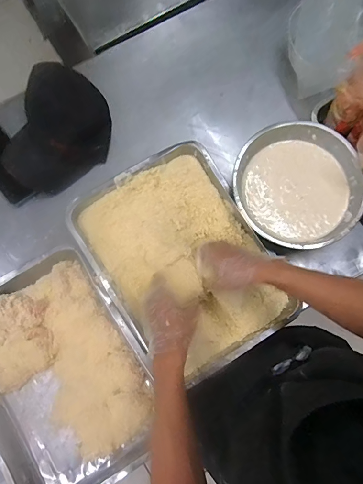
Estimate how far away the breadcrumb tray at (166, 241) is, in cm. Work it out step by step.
Edges: (120, 173), (233, 360)
Real size ≈ 38.6 cm
Size in pixels = √((233 - 120)² + (360 - 173)²) = 218 px
Focal length ≈ 340 px
Depth = focal length × real size / size in pixels = 340 × 38.6 / 218 = 60.2 cm
